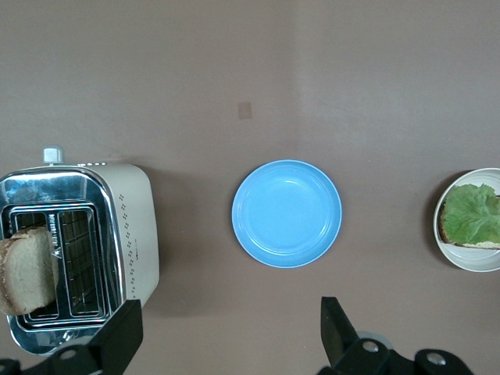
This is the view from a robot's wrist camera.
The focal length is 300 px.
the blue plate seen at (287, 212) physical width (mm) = 200
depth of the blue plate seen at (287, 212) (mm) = 560
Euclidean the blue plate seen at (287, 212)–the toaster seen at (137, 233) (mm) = 261
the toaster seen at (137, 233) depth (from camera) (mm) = 451
